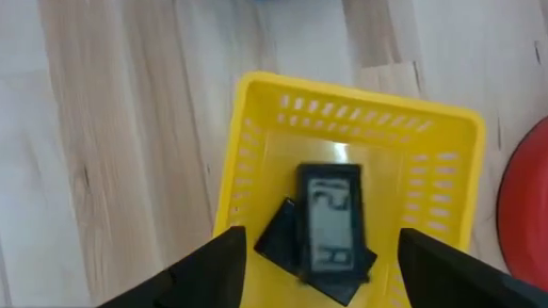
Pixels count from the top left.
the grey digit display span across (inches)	1
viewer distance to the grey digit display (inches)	7
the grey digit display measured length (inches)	2
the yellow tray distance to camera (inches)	7
